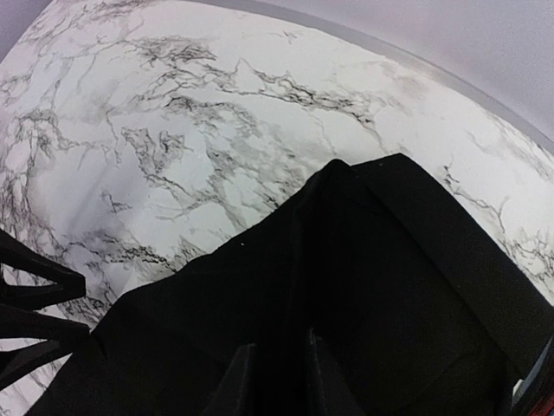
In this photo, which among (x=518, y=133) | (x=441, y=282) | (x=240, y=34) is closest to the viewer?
(x=441, y=282)

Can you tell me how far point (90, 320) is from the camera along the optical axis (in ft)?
0.623

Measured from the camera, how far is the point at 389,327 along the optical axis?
0.478ft

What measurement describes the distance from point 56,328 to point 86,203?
0.450 ft

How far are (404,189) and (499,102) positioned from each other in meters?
0.142

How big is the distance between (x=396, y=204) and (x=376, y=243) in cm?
2.6

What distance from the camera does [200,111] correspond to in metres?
0.221

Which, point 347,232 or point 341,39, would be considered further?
point 341,39

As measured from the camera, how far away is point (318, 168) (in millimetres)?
196

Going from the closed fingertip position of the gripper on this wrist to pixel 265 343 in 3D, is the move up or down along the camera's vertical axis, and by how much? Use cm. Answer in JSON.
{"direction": "down", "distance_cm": 2.4}

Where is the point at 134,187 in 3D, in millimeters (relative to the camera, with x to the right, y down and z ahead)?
(-103, -14, 212)

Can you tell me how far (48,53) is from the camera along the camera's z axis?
292 mm

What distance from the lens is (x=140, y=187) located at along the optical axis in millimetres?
211

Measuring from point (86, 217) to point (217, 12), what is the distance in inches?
8.97

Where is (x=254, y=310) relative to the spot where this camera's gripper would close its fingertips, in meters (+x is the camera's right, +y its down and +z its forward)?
(-0.010, 0.007, 0.067)

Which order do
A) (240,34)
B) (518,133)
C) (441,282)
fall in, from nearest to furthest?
(441,282), (518,133), (240,34)

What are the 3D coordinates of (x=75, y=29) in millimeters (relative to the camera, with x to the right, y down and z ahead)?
(-262, -237, 294)

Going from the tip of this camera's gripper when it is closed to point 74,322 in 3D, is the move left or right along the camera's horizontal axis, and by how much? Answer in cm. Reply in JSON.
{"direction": "left", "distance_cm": 9.6}

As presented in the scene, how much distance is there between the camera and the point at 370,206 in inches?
6.53

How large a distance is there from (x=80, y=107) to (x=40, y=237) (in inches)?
5.27

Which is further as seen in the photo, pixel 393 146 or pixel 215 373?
pixel 393 146

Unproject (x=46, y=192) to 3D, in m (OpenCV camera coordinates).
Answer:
(-0.211, -0.012, 0.227)

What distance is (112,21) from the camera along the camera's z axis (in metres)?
0.281

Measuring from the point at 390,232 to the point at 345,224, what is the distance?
0.087 feet

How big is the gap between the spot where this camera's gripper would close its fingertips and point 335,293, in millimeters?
73

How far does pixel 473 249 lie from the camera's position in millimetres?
142
